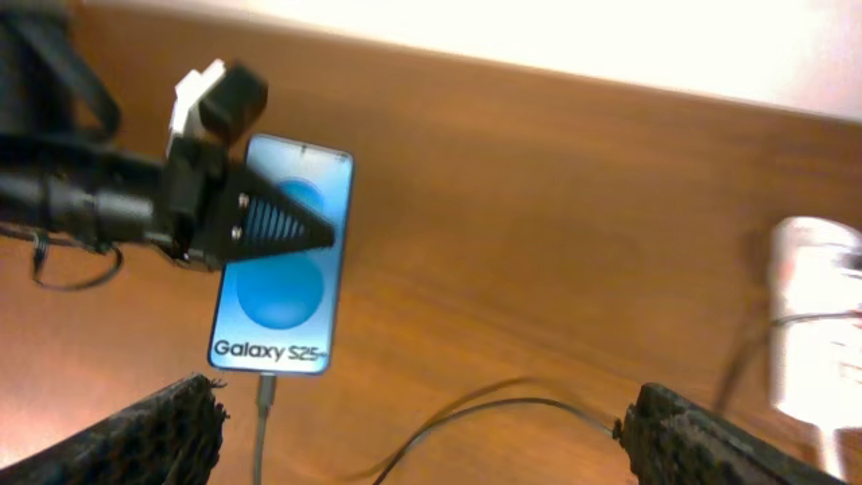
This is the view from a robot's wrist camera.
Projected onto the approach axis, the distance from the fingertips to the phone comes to 6.5 inches.
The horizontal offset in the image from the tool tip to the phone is 4.0 inches to the left.
